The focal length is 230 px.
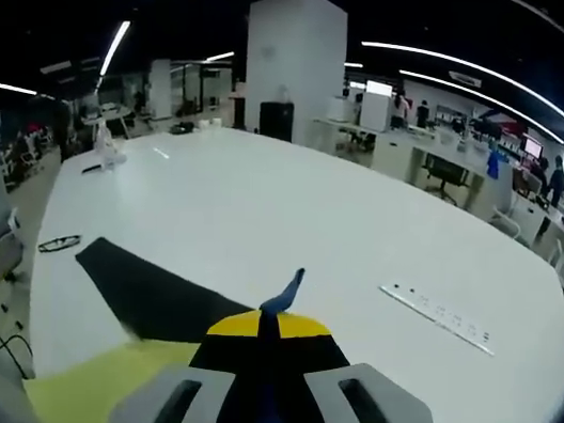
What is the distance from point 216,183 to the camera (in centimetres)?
67.2

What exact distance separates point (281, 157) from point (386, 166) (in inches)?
59.68

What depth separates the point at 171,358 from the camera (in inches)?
8.46

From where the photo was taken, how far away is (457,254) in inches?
17.25

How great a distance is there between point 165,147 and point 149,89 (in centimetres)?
506.6

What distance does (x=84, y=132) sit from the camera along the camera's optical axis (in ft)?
10.955

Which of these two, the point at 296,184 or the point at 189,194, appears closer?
the point at 189,194

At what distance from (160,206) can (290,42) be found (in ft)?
8.909

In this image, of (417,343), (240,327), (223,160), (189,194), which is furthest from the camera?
(223,160)

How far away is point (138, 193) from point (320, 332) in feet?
2.223

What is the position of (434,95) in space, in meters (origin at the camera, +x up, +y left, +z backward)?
(3.161, -4.207, -4.547)

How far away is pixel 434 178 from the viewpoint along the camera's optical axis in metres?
2.846

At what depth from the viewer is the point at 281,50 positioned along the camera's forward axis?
91.68 inches

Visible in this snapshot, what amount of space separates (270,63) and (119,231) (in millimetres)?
2871

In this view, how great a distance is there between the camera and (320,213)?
1.846 feet

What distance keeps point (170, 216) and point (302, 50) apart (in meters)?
2.636

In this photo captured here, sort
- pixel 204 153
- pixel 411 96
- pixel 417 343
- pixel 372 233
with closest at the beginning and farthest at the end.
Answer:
pixel 417 343
pixel 372 233
pixel 204 153
pixel 411 96

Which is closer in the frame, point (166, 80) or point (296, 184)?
point (296, 184)

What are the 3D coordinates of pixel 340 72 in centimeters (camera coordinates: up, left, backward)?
(197.7, -84.9, -270.1)

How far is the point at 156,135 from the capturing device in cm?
130.4

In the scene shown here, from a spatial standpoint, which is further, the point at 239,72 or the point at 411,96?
the point at 411,96

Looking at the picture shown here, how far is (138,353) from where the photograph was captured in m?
0.208

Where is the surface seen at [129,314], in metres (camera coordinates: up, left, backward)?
(-0.155, 0.226, -0.256)
